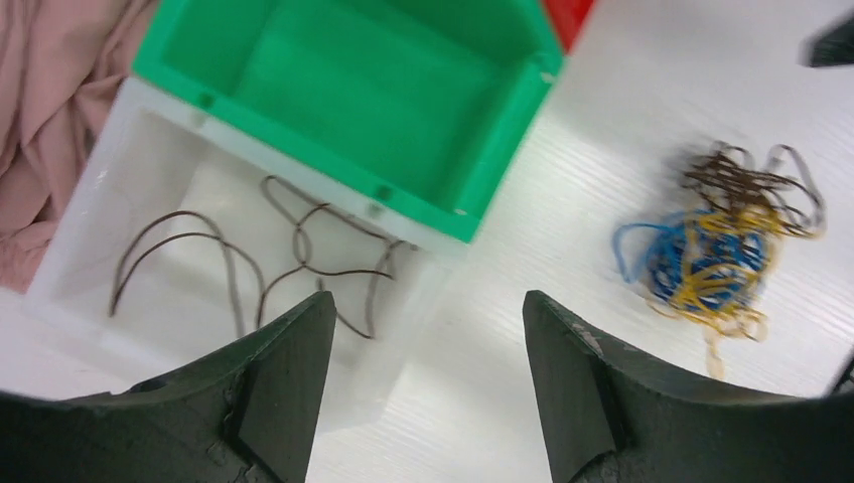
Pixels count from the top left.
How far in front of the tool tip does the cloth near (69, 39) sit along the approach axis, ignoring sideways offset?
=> 131 millimeters
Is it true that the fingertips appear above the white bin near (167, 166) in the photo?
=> No
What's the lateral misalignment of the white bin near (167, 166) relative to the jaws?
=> 144 millimeters left
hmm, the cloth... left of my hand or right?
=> Left
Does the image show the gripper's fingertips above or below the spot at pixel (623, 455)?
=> Above
